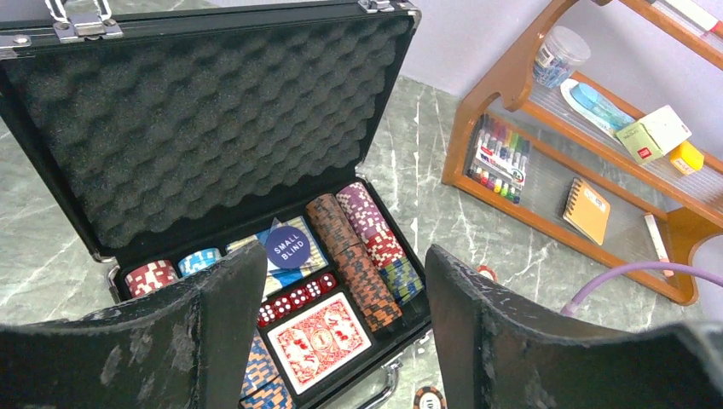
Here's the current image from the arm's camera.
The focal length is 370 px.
| the red-backed card deck breadth | 65 millimetres. |
| the red-backed card deck major axis length | 91 millimetres. |
